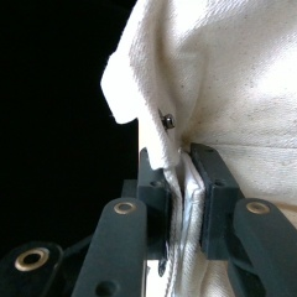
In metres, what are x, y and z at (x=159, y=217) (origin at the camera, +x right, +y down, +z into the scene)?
(0.003, 0.022, 0.085)

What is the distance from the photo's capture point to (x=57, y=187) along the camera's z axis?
1152 millimetres

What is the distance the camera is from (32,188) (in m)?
1.112

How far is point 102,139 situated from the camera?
1.214 m

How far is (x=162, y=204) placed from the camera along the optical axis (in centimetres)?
8.4

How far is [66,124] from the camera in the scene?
1.149 meters

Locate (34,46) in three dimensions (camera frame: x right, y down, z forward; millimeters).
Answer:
(-459, -410, 1082)

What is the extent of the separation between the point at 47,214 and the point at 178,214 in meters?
1.171

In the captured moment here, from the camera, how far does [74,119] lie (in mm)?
1163

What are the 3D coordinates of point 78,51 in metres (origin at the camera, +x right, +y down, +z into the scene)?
(-0.298, -0.416, 1.153)

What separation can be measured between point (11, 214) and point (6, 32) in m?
0.715

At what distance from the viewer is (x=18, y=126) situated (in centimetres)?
107.7

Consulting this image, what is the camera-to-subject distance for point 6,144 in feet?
3.494

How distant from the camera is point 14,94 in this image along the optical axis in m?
1.063

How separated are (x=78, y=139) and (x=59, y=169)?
0.487ft

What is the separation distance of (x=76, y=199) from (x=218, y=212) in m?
1.173
